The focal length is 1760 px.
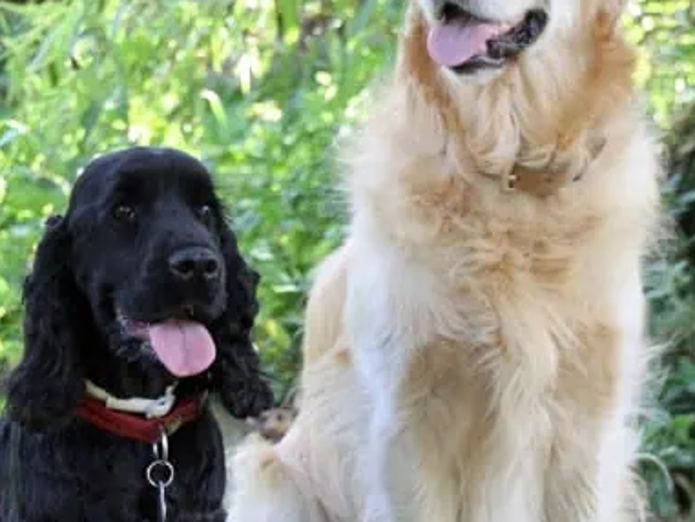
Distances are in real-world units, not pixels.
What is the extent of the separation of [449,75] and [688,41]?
2736mm

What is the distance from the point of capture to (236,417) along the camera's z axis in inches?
122

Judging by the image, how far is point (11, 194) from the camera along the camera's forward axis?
522cm

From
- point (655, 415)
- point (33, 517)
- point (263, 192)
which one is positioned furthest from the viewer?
point (263, 192)

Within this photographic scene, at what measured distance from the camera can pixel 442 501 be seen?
134 inches

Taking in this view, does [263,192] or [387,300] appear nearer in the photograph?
[387,300]

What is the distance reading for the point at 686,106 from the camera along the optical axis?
18.3ft

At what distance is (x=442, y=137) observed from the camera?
3.39 m

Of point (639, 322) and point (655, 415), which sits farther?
point (655, 415)

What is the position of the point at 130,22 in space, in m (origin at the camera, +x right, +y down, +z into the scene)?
(-0.66, -0.72, 5.33)

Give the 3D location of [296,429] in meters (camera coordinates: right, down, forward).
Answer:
(-0.11, 0.37, 3.90)

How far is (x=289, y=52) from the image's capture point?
18.3 feet

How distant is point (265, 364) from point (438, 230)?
1901 millimetres

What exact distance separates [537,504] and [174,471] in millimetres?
847

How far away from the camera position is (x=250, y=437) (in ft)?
13.9

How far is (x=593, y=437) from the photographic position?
342 centimetres

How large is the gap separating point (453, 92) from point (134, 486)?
1015 millimetres

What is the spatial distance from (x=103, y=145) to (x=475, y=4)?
2300 mm

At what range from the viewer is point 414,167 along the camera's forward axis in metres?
3.39

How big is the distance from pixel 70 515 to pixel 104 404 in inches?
8.0

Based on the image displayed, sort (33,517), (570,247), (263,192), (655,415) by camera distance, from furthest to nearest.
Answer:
1. (263,192)
2. (655,415)
3. (570,247)
4. (33,517)

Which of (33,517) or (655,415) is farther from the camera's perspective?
(655,415)

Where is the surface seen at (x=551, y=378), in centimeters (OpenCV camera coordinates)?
(38, 22, 331)
